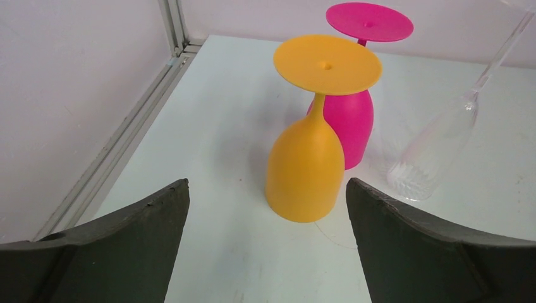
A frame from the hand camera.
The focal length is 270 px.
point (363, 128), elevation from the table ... 59 mm
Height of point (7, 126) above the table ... 72 mm
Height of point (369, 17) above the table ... 164 mm
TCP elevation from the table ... 140 mm
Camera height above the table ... 266 mm
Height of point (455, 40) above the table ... 36 mm
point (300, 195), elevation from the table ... 46 mm
